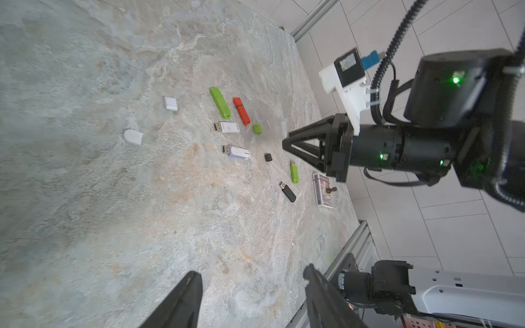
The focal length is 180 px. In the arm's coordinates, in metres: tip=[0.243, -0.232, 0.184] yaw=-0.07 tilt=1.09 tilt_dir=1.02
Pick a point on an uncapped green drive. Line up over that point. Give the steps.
Uncapped green drive: pixel (294, 172)
Spot straight below the gripper: (157, 269)
Error right in the image ≈ 0.266 m
Error up in the image ≈ 0.190 m
Image right, in the arm's axes = (cos(yaw), sin(yaw)) = (cos(-0.07), sin(-0.07)) = (0.998, -0.070)
Image up, in the arm's axes = (-sin(yaw), cos(yaw)) = (0.070, 0.998)
Move = error right × image right + error up × image up = 0.266 × (0.998, -0.070) + 0.190 × (0.070, 0.998) = (0.279, 0.171) m
Goal = tip + move = (0.243, -0.232) + (0.279, 0.171) = (0.522, -0.061) m
Distance to move = √(0.279² + 0.171²) = 0.327 m
Lined up before moving (within 0.02 m)? 0.327 ≥ 0.02, so no
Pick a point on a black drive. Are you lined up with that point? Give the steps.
Black drive: pixel (288, 192)
Spot straight below the gripper: (157, 269)
Error right in the image ≈ 0.240 m
Error up in the image ≈ 0.137 m
Image right, in the arm's axes = (cos(yaw), sin(yaw)) = (cos(-0.07), sin(-0.07)) = (0.998, -0.070)
Image up, in the arm's axes = (-sin(yaw), cos(yaw)) = (0.070, 0.998)
Move = error right × image right + error up × image up = 0.240 × (0.998, -0.070) + 0.137 × (0.070, 0.998) = (0.249, 0.120) m
Goal = tip + move = (0.243, -0.232) + (0.249, 0.120) = (0.492, -0.112) m
Distance to move = √(0.249² + 0.120²) = 0.276 m
Lined up (within 0.02 m)? 0.276 ≥ 0.02, so no
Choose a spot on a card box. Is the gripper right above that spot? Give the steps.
Card box: pixel (322, 190)
Spot straight below the gripper: (157, 269)
Error right in the image ≈ 0.376 m
Error up in the image ≈ 0.173 m
Image right, in the arm's axes = (cos(yaw), sin(yaw)) = (cos(-0.07), sin(-0.07)) = (0.998, -0.070)
Image up, in the arm's axes = (-sin(yaw), cos(yaw)) = (0.070, 0.998)
Move = error right × image right + error up × image up = 0.376 × (0.998, -0.070) + 0.173 × (0.070, 0.998) = (0.387, 0.146) m
Goal = tip + move = (0.243, -0.232) + (0.387, 0.146) = (0.630, -0.086) m
Distance to move = √(0.387² + 0.146²) = 0.414 m
Lined up (within 0.02 m)? 0.414 ≥ 0.02, so no
